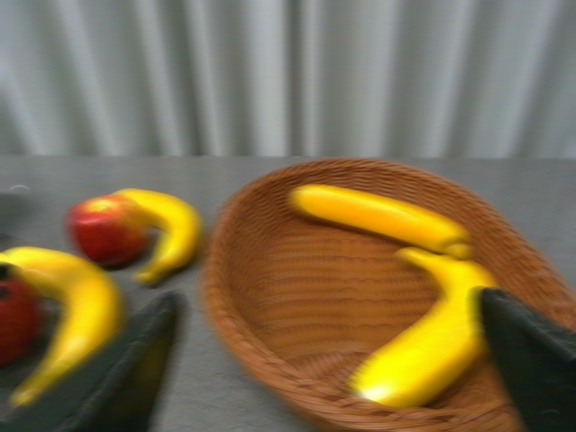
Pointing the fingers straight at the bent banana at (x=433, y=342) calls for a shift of 0.081 m right and 0.105 m down.
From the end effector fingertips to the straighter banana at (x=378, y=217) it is 0.285 m.
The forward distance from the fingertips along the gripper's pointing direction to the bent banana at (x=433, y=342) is 0.077 m.
